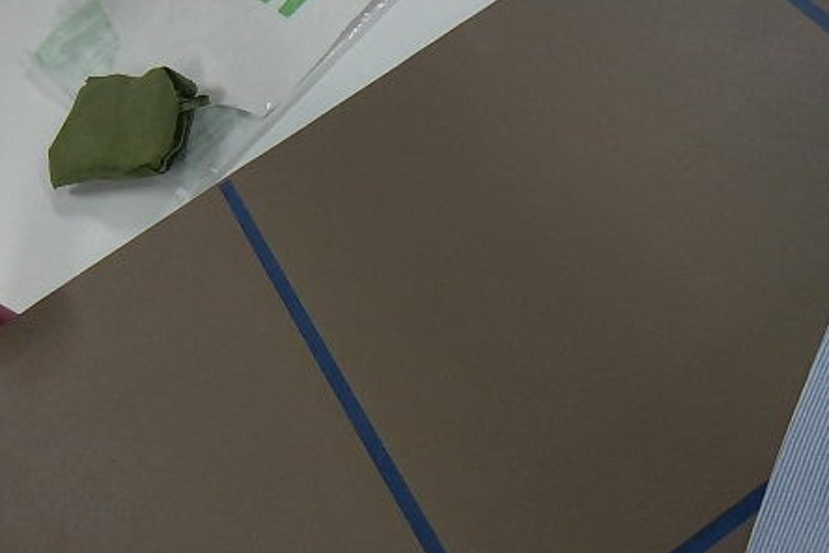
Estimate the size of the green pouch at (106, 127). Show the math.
Real span: about 12.9 cm
Edge pixels: (58, 134), (193, 116)
Apparent span = sqrt((193 - 58)^2 + (134 - 116)^2) = 136 px
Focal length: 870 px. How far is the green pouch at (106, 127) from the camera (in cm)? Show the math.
Distance from the camera = focal length * real span / apparent span = 870 * 12.9 / 136 = 82.5 cm
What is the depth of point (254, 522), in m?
0.51
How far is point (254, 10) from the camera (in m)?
0.85
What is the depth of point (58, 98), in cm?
85.2
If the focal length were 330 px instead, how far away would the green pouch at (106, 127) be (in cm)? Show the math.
Distance from the camera = focal length * real span / apparent span = 330 * 12.9 / 136 = 31.3 cm
